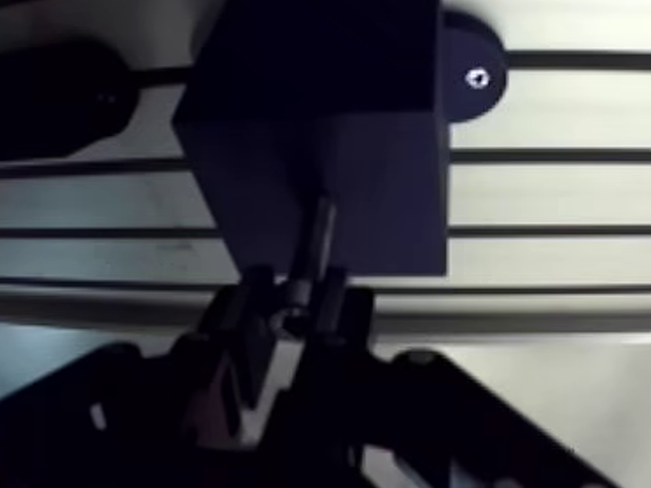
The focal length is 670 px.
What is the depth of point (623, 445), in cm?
49.1
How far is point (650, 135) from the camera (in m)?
0.26
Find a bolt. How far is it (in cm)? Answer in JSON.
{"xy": [476, 76], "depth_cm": 23.4}
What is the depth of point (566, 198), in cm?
29.8
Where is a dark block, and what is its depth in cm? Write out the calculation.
Pixel: (308, 119)
Edges: (174, 125), (445, 125)
Apparent span = 445 − 174 = 271 px
Real span ≈ 7.7 cm
Distance from the camera = focal length × real span ÷ apparent span = 670 × 7.7 ÷ 271 = 19.0 cm
